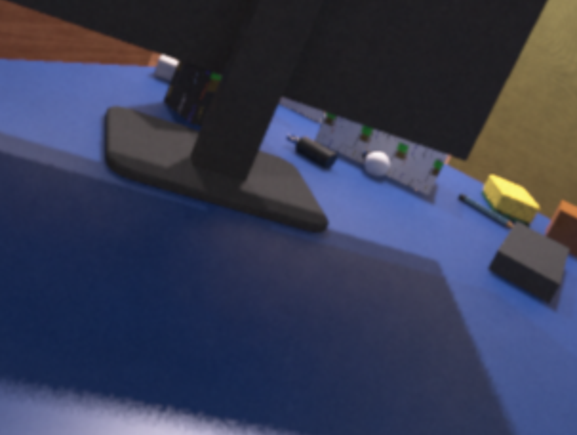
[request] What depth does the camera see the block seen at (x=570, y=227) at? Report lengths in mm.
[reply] 1006
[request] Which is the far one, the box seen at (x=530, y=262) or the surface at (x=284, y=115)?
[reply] surface at (x=284, y=115)
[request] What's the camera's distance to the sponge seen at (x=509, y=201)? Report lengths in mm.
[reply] 1034
